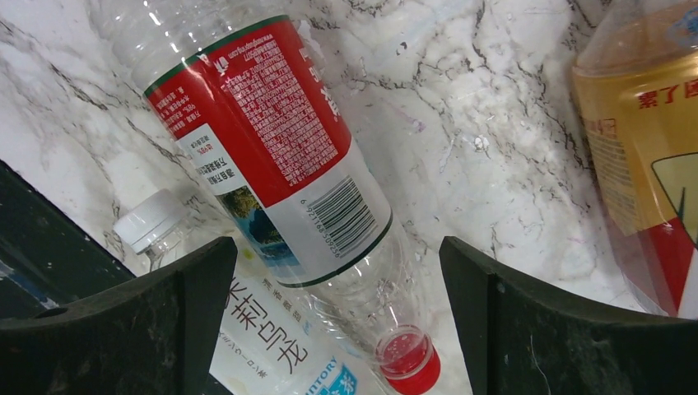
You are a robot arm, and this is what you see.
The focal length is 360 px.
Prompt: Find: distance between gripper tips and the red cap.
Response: 4in

